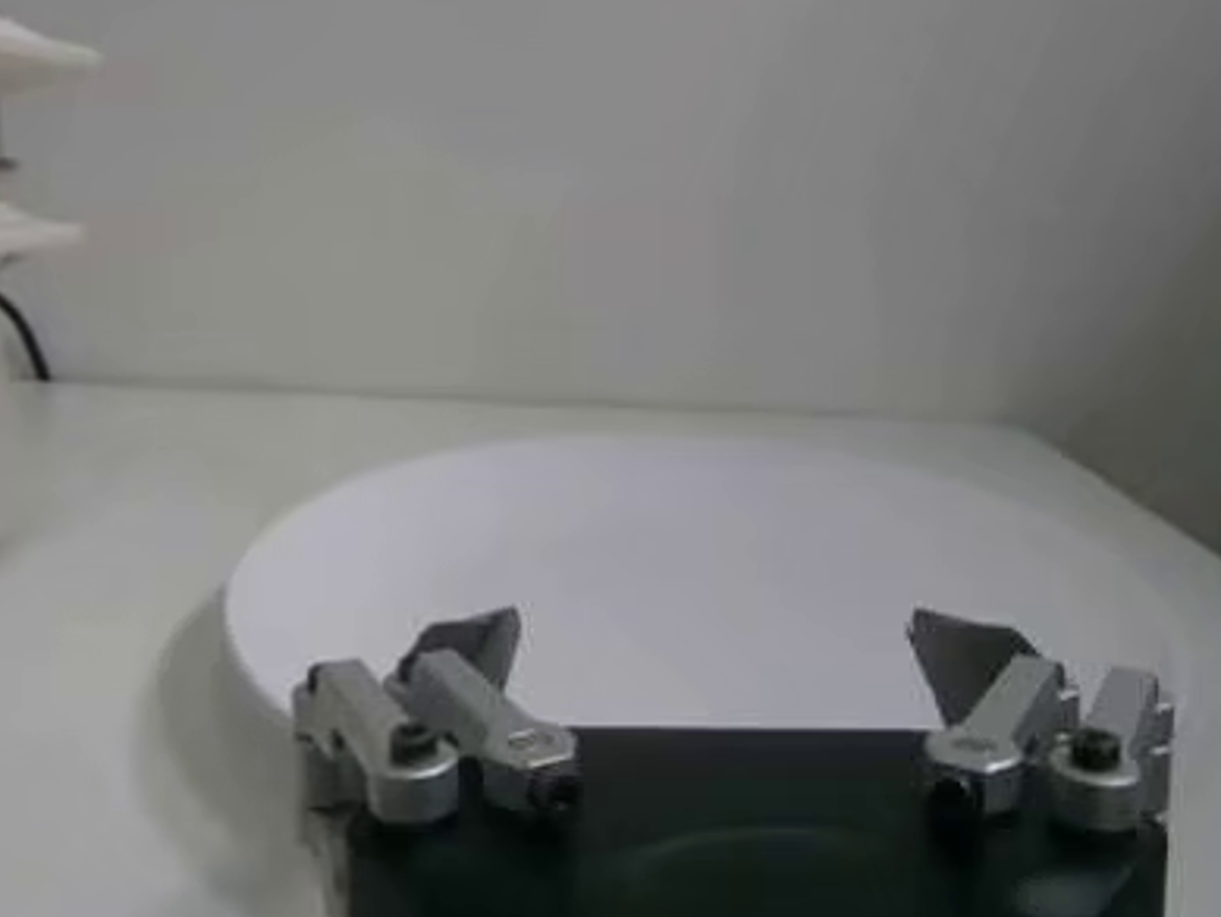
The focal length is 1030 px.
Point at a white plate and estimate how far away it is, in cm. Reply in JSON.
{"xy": [710, 569], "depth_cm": 43.3}
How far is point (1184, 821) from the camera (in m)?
0.29
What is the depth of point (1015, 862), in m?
0.13
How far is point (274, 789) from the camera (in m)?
0.27
